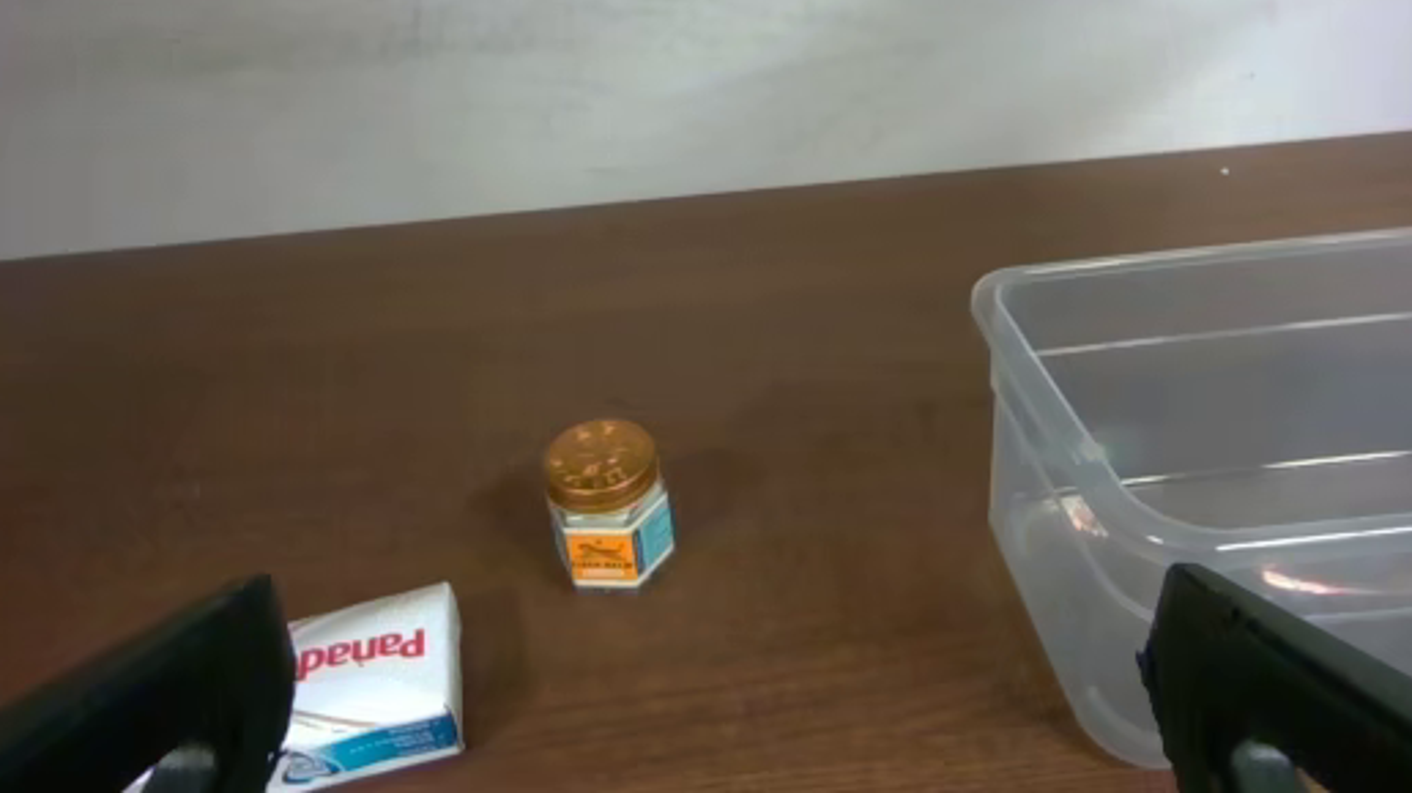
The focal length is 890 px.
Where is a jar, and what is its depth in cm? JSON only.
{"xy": [600, 460], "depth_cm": 29.9}
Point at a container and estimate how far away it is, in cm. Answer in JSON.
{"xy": [1301, 411], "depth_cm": 32.5}
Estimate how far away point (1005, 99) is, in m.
0.608
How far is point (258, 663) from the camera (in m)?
0.089
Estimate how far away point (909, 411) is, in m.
0.394
